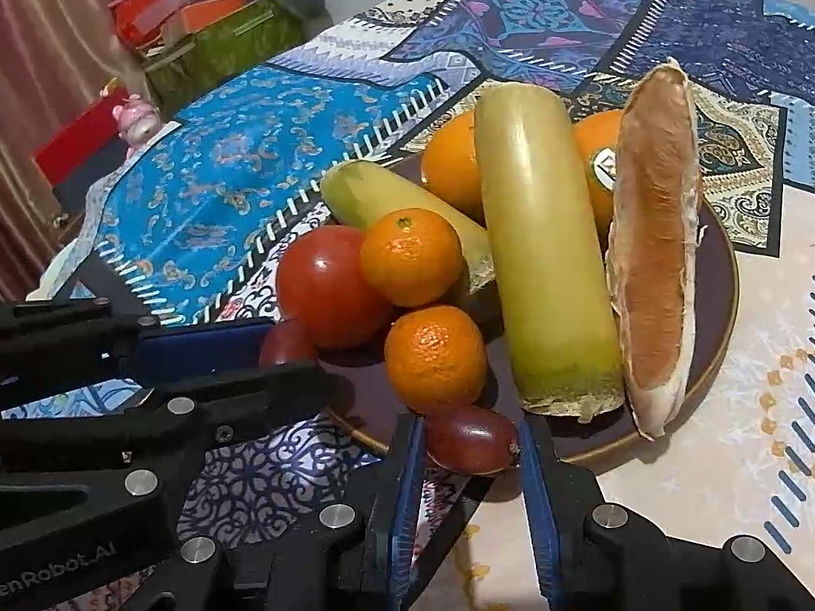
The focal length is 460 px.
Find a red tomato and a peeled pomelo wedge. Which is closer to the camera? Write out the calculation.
Red tomato: pixel (321, 287), depth ≈ 15.6 cm
Peeled pomelo wedge: pixel (655, 197), depth ≈ 11.9 cm
Compare the depths: 11.9 < 15.6
Answer: peeled pomelo wedge
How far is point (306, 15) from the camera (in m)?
1.24
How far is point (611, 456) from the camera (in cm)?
14.2
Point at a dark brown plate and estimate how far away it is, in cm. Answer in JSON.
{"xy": [367, 408], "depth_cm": 15.8}
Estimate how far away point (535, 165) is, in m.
0.14
